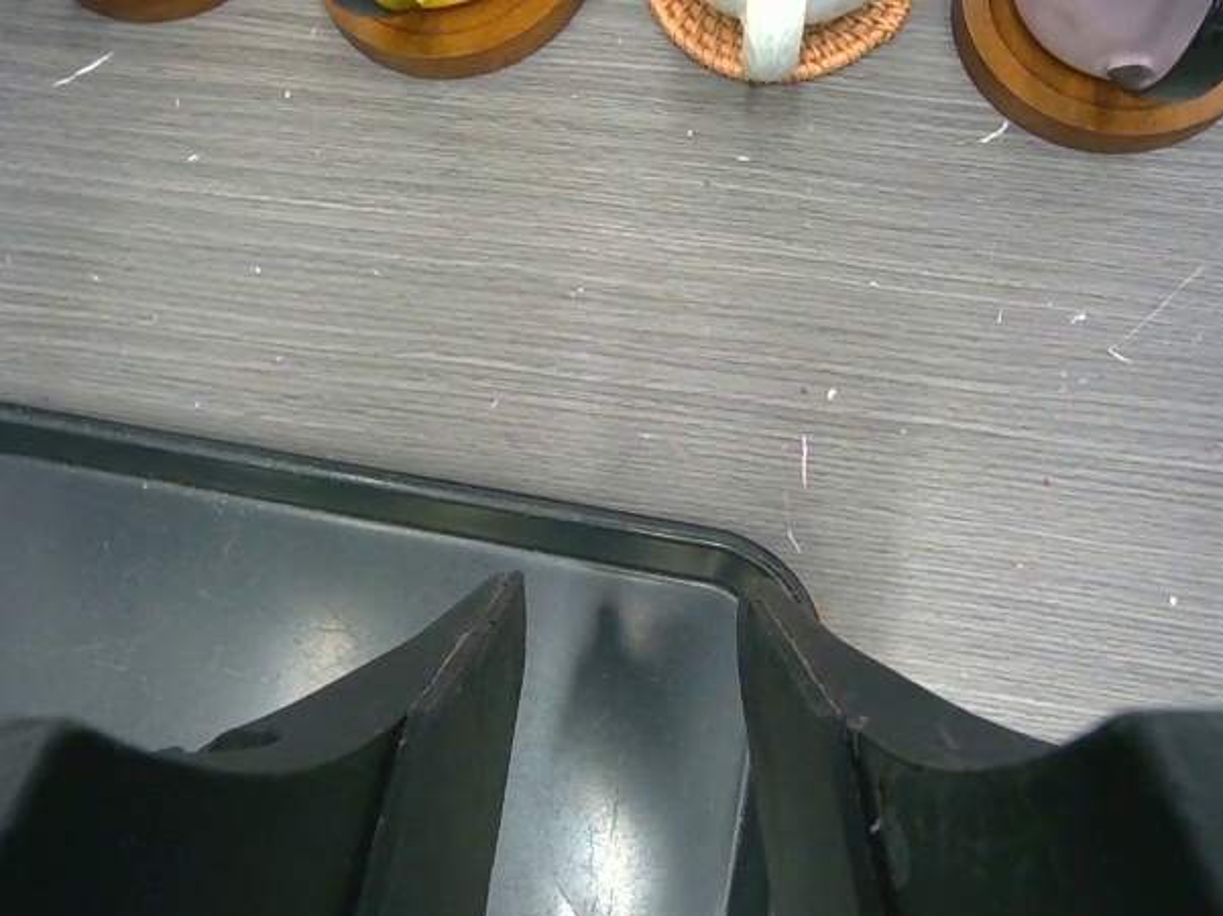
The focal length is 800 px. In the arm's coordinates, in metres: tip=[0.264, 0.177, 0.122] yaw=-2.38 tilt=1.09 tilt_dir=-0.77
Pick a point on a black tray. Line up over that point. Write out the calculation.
Black tray: pixel (192, 585)
Spot straight below the gripper: (659, 624)
Offset right in the image ≈ -0.157 m
Offset up in the image ≈ 0.013 m
Image right, in the arm's axes = (cos(yaw), sin(yaw)) = (cos(-2.38), sin(-2.38)) = (-0.724, -0.690)
Image up, in the arm's axes = (-sin(yaw), cos(yaw)) = (0.690, -0.724)
Move = offset right · image right + offset up · image up = -0.157 · (-0.724, -0.690) + 0.013 · (0.690, -0.724) = (0.123, 0.099) m
Goal = tip + move = (0.264, 0.177) + (0.123, 0.099) = (0.387, 0.276) m
Distance to move = √(0.123² + 0.099²) = 0.158 m
Lined up before moving (within 0.02 m)? 0.158 ≥ 0.02, so no
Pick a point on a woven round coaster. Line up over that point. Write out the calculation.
Woven round coaster: pixel (707, 35)
Spot straight below the gripper: (659, 624)
Offset right in the image ≈ 0.019 m
Offset up in the image ≈ 0.208 m
Image right, in the arm's axes = (cos(yaw), sin(yaw)) = (cos(-2.38), sin(-2.38)) = (-0.724, -0.690)
Image up, in the arm's axes = (-sin(yaw), cos(yaw)) = (0.690, -0.724)
Move = offset right · image right + offset up · image up = 0.019 · (-0.724, -0.690) + 0.208 · (0.690, -0.724) = (0.130, -0.164) m
Goal = tip + move = (0.264, 0.177) + (0.130, -0.164) = (0.394, 0.013) m
Distance to move = √(0.130² + (-0.164)²) = 0.209 m
Lined up before moving (within 0.02 m)? 0.209 ≥ 0.02, so no
